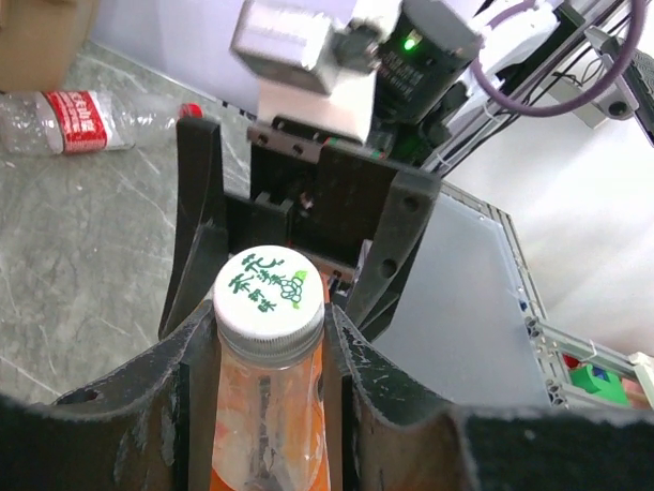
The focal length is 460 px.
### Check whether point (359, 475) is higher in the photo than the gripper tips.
no

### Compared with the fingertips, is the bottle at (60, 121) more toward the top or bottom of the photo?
top

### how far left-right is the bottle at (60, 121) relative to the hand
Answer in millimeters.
235 mm to the left

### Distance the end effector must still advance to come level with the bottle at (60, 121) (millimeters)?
318 mm

